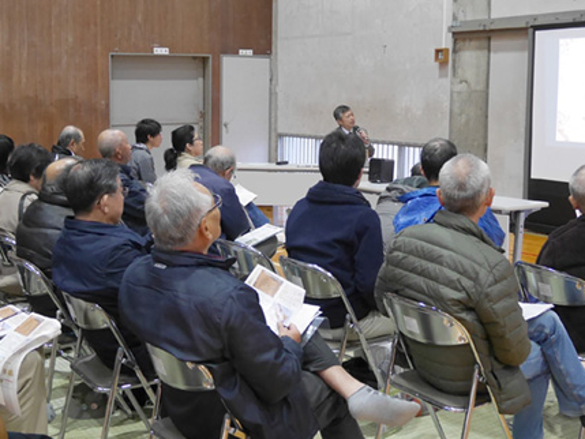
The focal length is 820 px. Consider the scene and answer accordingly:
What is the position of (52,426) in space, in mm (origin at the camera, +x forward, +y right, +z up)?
(3896, -1117, -963)

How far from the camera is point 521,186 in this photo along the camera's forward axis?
30.3 feet

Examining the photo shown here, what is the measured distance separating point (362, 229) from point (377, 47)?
7.79m

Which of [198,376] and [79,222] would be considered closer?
[198,376]

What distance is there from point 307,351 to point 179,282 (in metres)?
0.59

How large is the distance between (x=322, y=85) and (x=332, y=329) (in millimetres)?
8684

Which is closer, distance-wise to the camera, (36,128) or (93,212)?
(93,212)

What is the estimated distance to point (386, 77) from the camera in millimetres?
10817

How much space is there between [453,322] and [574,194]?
46.1 inches

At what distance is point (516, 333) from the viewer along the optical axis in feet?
9.22

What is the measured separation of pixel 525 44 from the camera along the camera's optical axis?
29.3 ft

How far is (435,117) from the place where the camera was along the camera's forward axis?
1011 centimetres

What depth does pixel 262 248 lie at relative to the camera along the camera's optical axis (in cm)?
469

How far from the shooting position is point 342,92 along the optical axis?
11645 millimetres

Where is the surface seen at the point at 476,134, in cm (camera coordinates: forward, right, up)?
(965, 219, 102)

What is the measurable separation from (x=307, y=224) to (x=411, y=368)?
0.79m

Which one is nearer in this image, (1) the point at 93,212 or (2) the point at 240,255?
(1) the point at 93,212

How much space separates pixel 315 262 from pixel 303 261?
9 centimetres

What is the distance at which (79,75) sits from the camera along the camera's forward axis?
11.4 meters

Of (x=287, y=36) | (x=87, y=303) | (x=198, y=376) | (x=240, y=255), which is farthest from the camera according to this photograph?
(x=287, y=36)

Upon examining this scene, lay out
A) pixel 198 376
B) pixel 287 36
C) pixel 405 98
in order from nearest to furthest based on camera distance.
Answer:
1. pixel 198 376
2. pixel 405 98
3. pixel 287 36

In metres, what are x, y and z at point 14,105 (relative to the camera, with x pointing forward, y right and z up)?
(11.06, -3.68, 1.51)

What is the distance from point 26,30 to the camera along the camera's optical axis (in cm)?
1101
